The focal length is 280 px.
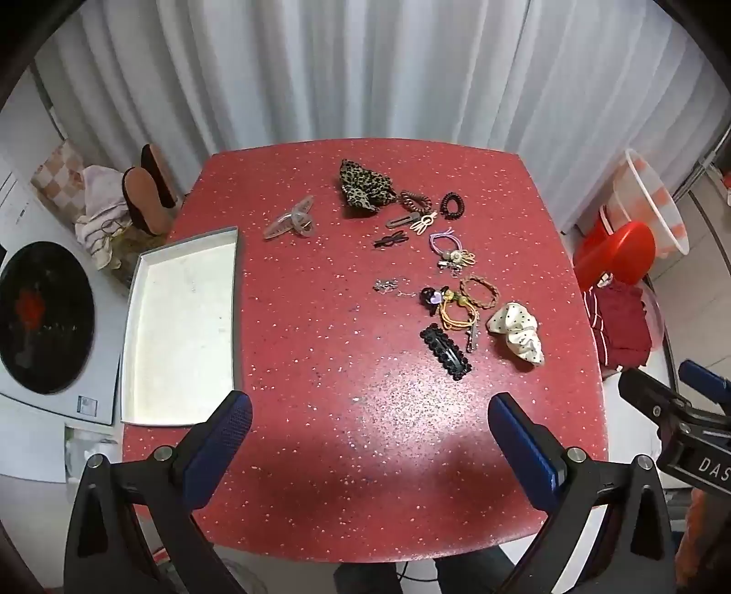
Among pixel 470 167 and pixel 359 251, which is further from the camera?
pixel 470 167

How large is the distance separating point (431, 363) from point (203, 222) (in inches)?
18.21

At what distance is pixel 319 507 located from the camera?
271 millimetres

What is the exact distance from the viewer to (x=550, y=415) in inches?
12.39

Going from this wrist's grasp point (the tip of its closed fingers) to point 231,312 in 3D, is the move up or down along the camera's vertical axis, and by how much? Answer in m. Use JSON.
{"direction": "up", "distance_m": 0.035}

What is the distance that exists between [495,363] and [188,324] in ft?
1.438

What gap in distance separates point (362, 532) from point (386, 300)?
0.302 metres

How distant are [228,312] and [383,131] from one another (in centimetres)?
65.2

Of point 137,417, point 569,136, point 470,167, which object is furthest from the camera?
point 569,136

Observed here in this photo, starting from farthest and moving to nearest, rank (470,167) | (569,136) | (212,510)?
(569,136)
(470,167)
(212,510)

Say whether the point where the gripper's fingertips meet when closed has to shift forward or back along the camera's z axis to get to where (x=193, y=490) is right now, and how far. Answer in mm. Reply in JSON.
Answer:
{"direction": "back", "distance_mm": 74}

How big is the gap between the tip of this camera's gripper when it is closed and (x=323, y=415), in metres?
0.214

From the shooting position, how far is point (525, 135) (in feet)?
2.087

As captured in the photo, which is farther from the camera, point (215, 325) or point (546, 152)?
point (546, 152)

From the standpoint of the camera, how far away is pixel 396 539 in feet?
0.836

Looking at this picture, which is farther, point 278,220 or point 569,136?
point 569,136

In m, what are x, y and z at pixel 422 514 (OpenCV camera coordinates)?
(0.064, 0.239, 0.269)

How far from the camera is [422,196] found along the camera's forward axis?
44.6 cm

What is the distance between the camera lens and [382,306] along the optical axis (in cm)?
37.7

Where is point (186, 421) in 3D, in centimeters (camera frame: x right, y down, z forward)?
(-24.5, 14.5, 30.2)

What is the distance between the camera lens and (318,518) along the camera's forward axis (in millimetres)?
265

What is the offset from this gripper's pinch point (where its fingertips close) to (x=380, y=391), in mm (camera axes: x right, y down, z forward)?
(14, 60, 200)

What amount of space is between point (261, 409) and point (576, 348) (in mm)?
467

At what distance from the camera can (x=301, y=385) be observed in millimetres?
332

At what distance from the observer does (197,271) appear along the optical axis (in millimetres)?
392

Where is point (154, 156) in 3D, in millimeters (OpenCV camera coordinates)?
(-636, -464, 556)
